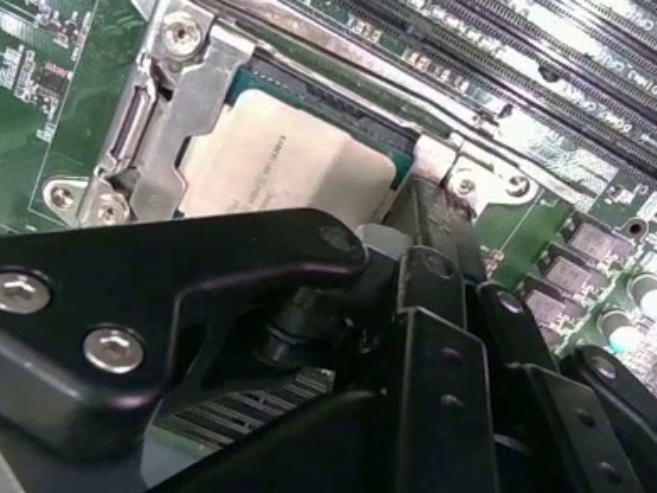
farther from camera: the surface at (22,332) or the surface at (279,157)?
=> the surface at (279,157)
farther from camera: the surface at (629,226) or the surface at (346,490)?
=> the surface at (629,226)
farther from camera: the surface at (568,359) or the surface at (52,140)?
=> the surface at (52,140)
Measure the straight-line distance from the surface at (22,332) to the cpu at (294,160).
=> 89 millimetres
